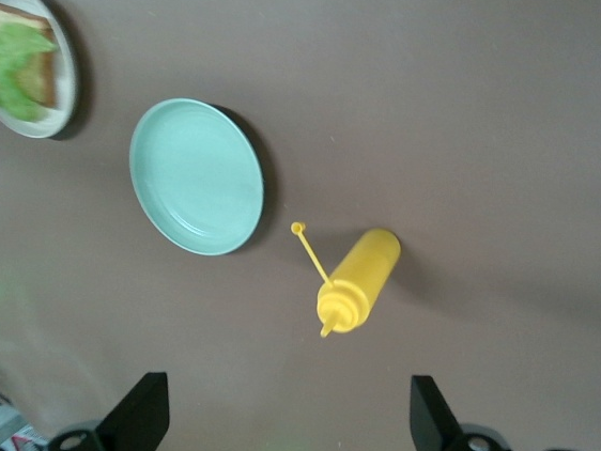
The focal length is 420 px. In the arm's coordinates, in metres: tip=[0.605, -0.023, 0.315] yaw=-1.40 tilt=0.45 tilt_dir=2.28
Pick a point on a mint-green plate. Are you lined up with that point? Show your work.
Mint-green plate: at (194, 176)
Where the gripper would land: (420, 197)
Gap right in the image ≈ -0.288 m
Gap up in the image ≈ 0.003 m
Image right, in the arm's axes = (cos(yaw), sin(yaw)) = (cos(-1.40), sin(-1.40)) = (0.170, -0.985)
Image up, in the arm's axes = (-sin(yaw), cos(yaw)) = (0.985, 0.170)
Move = gap right × image right + gap up × image up = -0.288 × (0.170, -0.985) + 0.003 × (0.985, 0.170) = (-0.046, 0.284) m
Goal = tip + move = (0.605, -0.023) + (-0.046, 0.284) = (0.559, 0.261) m
Length of the move = √((-0.046)² + 0.284²) = 0.288 m
Lined up (within 0.02 m)? 0.288 ≥ 0.02, so no
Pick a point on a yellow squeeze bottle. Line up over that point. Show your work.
Yellow squeeze bottle: at (358, 280)
Where the gripper would land: (420, 197)
Gap right in the image ≈ -0.031 m
Gap up in the image ≈ -0.048 m
Image right, in the arm's axes = (cos(yaw), sin(yaw)) = (cos(-1.40), sin(-1.40)) = (0.170, -0.985)
Image up, in the arm's axes = (-sin(yaw), cos(yaw)) = (0.985, 0.170)
Move = gap right × image right + gap up × image up = -0.031 × (0.170, -0.985) + (-0.048) × (0.985, 0.170) = (-0.053, 0.022) m
Goal = tip + move = (0.605, -0.023) + (-0.053, 0.022) = (0.552, -0.001) m
Length of the move = √((-0.053)² + 0.022²) = 0.057 m
Lined up already (within 0.02 m)? 0.057 ≥ 0.02, so no
